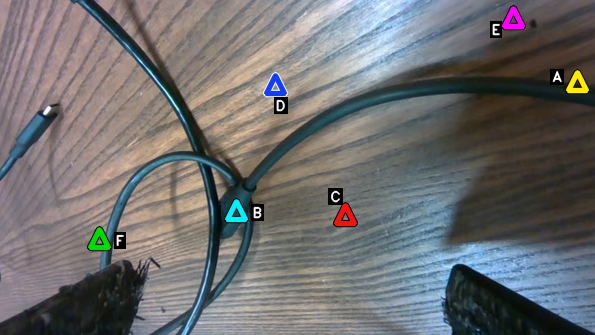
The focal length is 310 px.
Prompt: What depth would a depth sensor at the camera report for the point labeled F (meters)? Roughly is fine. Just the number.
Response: 0.22

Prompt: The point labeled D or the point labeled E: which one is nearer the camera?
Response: point labeled E

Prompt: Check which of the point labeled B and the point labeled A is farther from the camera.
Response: point labeled B

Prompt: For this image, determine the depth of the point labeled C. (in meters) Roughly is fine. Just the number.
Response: 0.12

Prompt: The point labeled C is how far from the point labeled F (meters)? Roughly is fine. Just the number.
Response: 0.19

